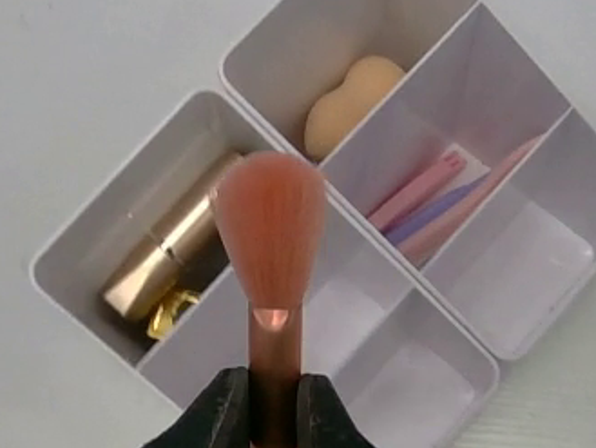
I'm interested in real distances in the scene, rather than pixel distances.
Measure the straight-line distance from point (122, 447) to point (479, 365).

187mm

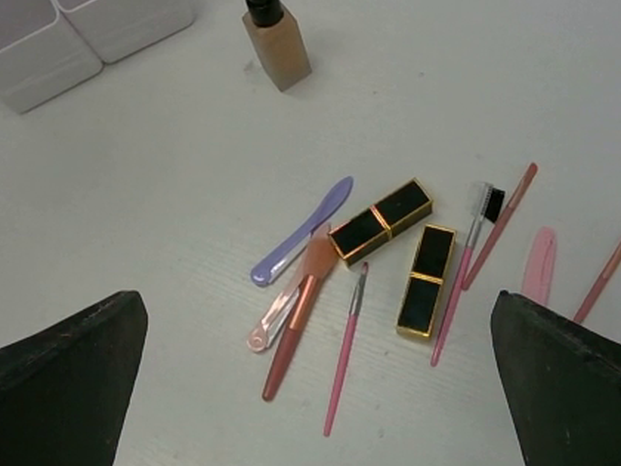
Measure the straight-line distance from point (300, 339) to point (481, 101).

223mm

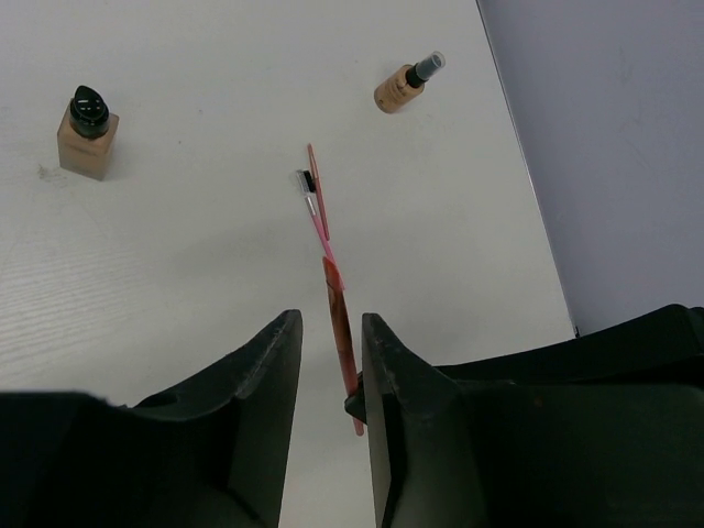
Measure the straight-line distance from point (342, 398) to point (227, 253).

187mm

